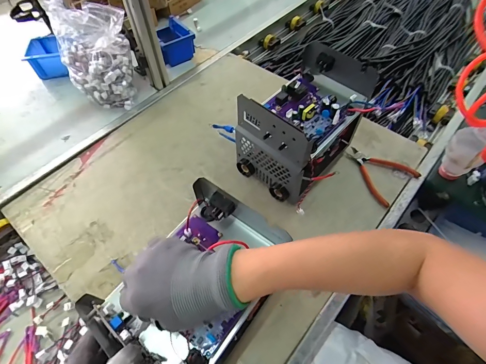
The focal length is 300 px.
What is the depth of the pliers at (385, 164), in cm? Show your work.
Opposite edges: (346, 152), (420, 176)
Physical span parallel to the image plane ≈ 16.3 cm
Span in the image = sqrt((420 - 346)^2 + (176 - 152)^2) = 78 px
Depth = focal length * physical span / span in the image = 300 * 16.3 / 78 = 62.7 cm
